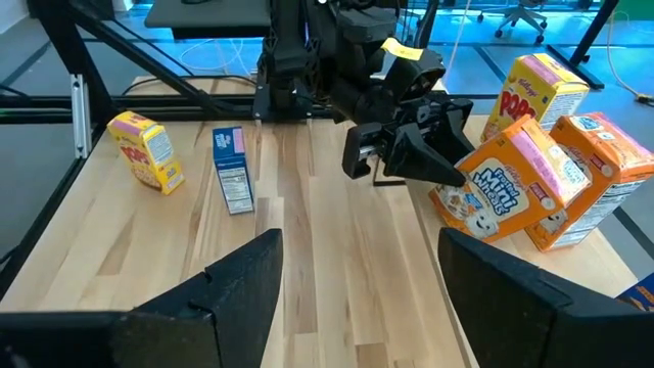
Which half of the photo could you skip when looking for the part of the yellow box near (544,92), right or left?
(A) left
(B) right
A

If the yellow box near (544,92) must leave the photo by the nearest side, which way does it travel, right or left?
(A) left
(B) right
B

